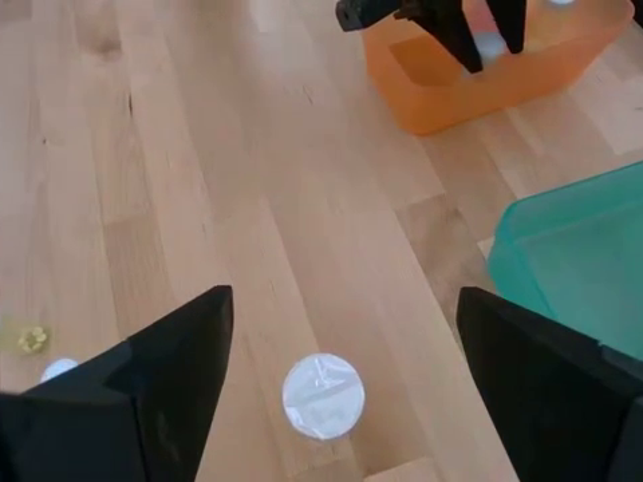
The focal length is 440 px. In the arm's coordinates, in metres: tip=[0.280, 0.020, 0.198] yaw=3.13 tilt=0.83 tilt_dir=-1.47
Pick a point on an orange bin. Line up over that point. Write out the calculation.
Orange bin: pixel (434, 95)
Going straight down, the gripper lands at: (352, 391)
Offset right in the picture ≈ 0.072 m
Offset up in the picture ≈ 0.219 m
Picture right, in the arm's axes = (cos(yaw), sin(yaw)) = (cos(3.13), sin(3.13)) = (-1.000, 0.012)
Picture up, in the arm's axes = (-sin(yaw), cos(yaw)) = (-0.012, -1.000)
Move = offset right * picture right + offset up * picture up = 0.072 * (-1.000, 0.012) + 0.219 * (-0.012, -1.000) = (-0.075, -0.218) m
New position = tip + move = (0.280, 0.020) + (-0.075, -0.218) = (0.205, -0.198) m
Length of the move = sqrt((-0.075)^2 + (-0.218)^2) = 0.231 m
Lined up already (within 0.02 m)? 0.231 >= 0.02, so no
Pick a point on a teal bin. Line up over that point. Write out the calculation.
Teal bin: pixel (611, 253)
Going straight down, the gripper lands at: (352, 391)
Offset right in the picture ≈ 0.197 m
Offset up in the picture ≈ 0.104 m
Picture right, in the arm's axes = (cos(yaw), sin(yaw)) = (cos(3.13), sin(3.13)) = (-1.000, 0.012)
Picture up, in the arm's axes = (-sin(yaw), cos(yaw)) = (-0.012, -1.000)
Move = offset right * picture right + offset up * picture up = 0.197 * (-1.000, 0.012) + 0.104 * (-0.012, -1.000) = (-0.198, -0.102) m
New position = tip + move = (0.280, 0.020) + (-0.198, -0.102) = (0.082, -0.082) m
Length of the move = sqrt((-0.198)^2 + (-0.102)^2) = 0.223 m
Lined up already (within 0.02 m)? 0.223 >= 0.02, so no
